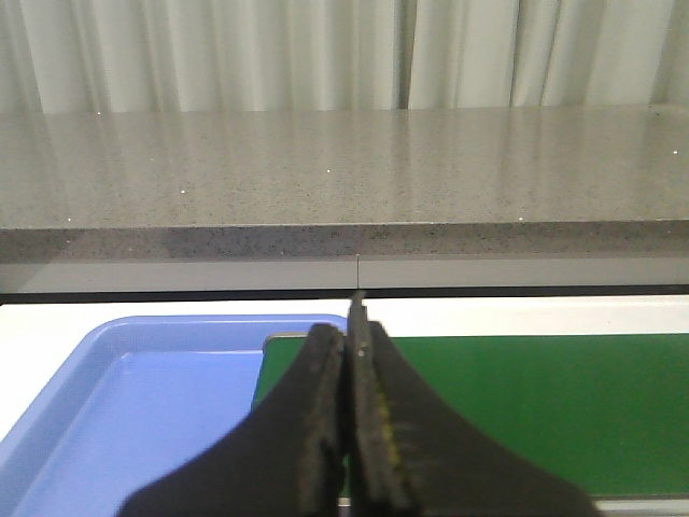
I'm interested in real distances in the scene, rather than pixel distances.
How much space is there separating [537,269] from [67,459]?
49.3 centimetres

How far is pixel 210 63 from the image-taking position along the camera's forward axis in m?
1.148

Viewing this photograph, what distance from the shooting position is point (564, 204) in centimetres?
61.9

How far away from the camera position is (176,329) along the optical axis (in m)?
0.519

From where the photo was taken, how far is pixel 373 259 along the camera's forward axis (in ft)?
1.976

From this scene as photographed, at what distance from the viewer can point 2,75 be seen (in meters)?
1.139

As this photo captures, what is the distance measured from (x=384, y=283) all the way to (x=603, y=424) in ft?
1.010

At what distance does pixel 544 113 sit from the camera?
1.075 metres

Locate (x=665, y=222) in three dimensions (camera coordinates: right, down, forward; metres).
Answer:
(0.344, -0.013, 0.572)

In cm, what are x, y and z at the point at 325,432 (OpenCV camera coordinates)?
(-0.3, 2.9, 7.9)

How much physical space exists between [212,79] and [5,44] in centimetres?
42.7

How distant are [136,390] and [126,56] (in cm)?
86.6

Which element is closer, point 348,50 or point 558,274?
point 558,274

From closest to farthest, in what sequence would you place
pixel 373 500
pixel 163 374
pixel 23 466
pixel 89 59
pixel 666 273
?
pixel 373 500 < pixel 23 466 < pixel 163 374 < pixel 666 273 < pixel 89 59

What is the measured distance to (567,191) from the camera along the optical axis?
659 millimetres

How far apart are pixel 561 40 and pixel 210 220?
892mm

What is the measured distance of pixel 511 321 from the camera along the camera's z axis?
0.567m

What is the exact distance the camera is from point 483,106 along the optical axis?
1177 mm

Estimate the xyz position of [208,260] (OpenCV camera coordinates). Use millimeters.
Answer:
(-156, 29, 600)

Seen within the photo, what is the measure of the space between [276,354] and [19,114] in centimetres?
107.9

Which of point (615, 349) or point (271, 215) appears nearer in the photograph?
point (615, 349)

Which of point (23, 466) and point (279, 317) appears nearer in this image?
point (23, 466)

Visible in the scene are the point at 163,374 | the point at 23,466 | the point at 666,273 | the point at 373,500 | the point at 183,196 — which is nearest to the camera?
the point at 373,500
